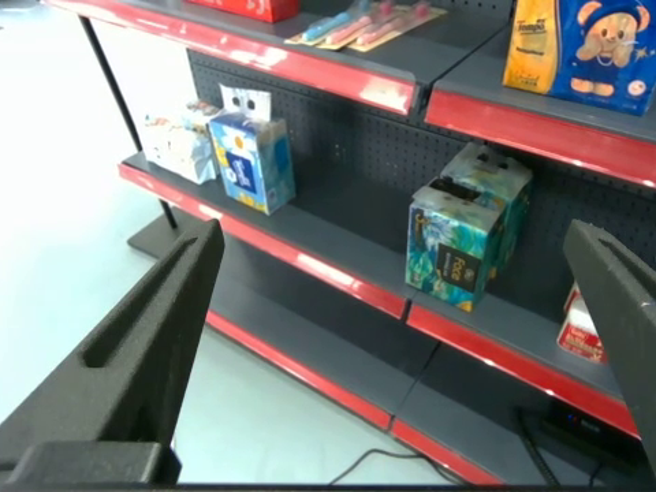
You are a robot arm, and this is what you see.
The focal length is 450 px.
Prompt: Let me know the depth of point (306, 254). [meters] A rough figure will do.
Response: 0.89 meters.

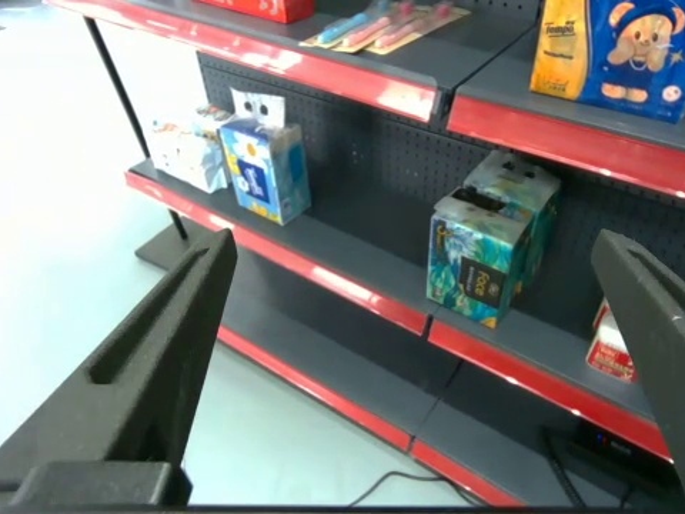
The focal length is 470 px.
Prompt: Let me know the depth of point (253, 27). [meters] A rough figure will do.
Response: 0.68 meters.

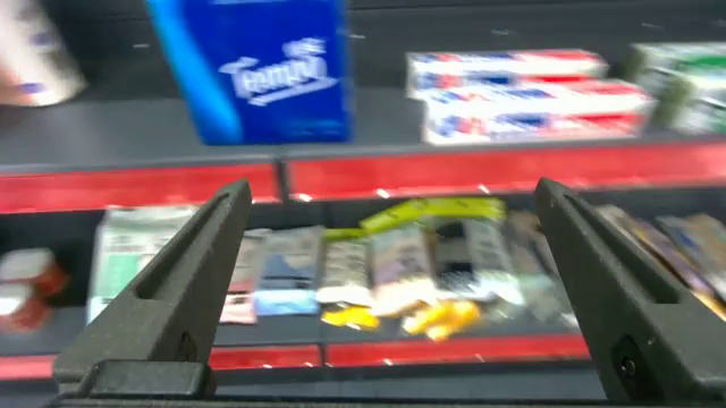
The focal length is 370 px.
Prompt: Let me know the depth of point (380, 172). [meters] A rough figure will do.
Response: 0.37 meters.

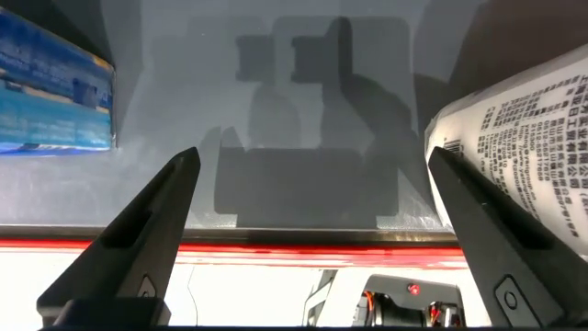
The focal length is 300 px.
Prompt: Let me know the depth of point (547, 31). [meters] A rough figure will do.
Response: 0.16 meters.

